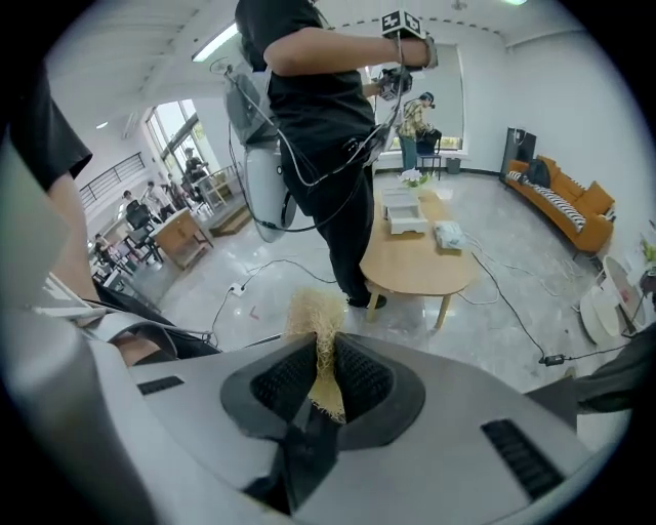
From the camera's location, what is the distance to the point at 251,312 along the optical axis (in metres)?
1.137

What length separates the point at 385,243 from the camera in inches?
26.57

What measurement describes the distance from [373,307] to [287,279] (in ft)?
2.656

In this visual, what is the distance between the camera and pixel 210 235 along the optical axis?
8.163ft

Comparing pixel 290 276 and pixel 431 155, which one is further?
pixel 431 155

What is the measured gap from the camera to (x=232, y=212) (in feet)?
8.603

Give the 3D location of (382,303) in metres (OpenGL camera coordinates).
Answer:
(0.334, -0.269, -0.899)

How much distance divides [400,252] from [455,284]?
0.247 m

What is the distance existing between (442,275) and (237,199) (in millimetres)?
3972

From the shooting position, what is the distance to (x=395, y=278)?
0.532 meters

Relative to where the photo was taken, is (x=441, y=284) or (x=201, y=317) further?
(x=201, y=317)

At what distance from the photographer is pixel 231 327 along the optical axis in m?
1.060

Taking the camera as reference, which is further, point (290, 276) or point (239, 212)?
point (239, 212)

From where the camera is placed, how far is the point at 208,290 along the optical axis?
1460 mm

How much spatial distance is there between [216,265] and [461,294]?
8.335 ft

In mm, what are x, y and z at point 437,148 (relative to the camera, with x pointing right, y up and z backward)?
(1895, 1932, -2022)

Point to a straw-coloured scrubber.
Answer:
(313, 317)

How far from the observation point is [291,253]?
1.569m
